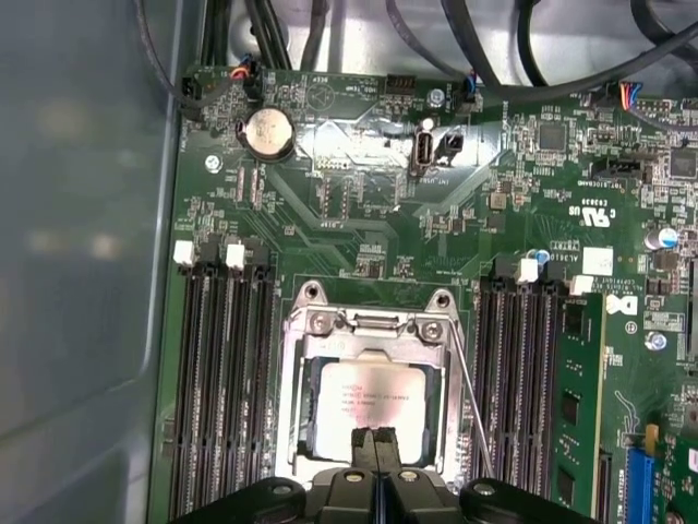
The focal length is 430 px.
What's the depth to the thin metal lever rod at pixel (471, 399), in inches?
7.1 inches.
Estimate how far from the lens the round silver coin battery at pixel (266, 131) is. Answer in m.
0.182 metres.
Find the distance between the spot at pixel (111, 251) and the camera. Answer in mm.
147 millimetres.
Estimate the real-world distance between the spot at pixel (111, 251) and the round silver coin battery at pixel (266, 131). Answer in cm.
7.8 centimetres.
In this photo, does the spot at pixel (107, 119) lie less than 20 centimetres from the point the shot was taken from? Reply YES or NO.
YES.
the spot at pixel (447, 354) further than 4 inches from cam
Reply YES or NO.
YES.
